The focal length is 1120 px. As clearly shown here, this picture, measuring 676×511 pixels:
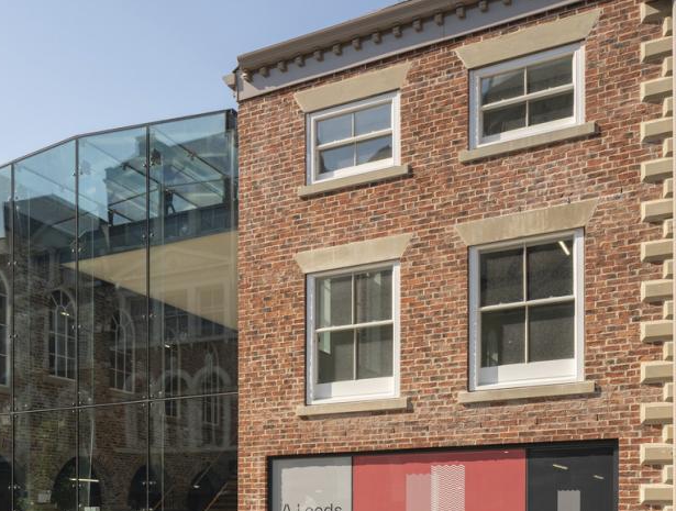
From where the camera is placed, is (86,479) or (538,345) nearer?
(538,345)

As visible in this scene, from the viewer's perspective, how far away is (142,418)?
60.7 ft

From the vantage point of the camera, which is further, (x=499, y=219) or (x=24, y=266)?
(x=24, y=266)

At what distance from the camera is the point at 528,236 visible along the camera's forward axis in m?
14.8

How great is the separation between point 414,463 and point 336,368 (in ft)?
6.01

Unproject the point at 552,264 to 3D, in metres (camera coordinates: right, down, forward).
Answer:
(2.73, 0.11, 14.73)

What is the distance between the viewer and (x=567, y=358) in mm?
14475

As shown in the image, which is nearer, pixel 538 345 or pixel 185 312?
pixel 538 345

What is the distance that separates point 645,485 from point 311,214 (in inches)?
235

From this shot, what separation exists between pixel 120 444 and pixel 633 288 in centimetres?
911

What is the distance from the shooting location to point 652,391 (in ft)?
44.9

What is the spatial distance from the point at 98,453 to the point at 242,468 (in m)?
3.55

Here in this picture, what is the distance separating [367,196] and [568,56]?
332 centimetres

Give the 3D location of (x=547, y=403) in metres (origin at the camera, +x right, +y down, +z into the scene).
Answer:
(2.60, 1.86, 14.35)

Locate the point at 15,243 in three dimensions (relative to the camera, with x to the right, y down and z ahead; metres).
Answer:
(-6.20, -0.23, 21.02)

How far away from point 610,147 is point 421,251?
2841mm

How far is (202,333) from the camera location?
18.2m

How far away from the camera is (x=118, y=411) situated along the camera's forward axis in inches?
743

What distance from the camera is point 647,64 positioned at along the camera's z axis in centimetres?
1421

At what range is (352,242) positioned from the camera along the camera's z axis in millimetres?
16144

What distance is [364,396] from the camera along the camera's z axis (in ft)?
52.1
